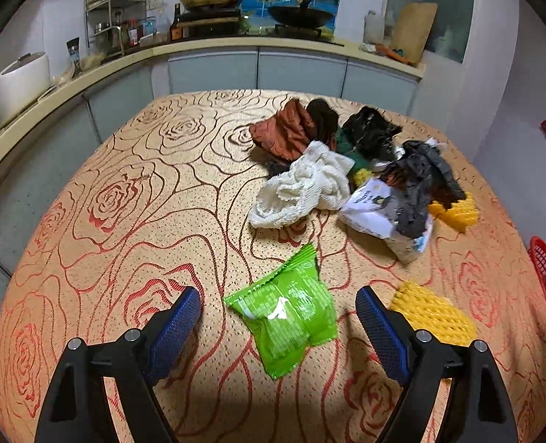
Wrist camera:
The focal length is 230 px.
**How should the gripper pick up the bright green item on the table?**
Close the fingers gently around its raised middle, since it looks light and easily crushed.

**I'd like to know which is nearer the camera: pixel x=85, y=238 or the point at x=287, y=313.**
It looks like the point at x=287, y=313 is nearer.

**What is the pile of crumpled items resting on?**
The crumpled items are resting on the table with the swirly wood-grain pattern.

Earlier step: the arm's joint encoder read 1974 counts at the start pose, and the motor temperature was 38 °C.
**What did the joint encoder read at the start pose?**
1974 counts

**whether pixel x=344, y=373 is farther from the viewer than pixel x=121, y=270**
no

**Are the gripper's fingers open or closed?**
Open

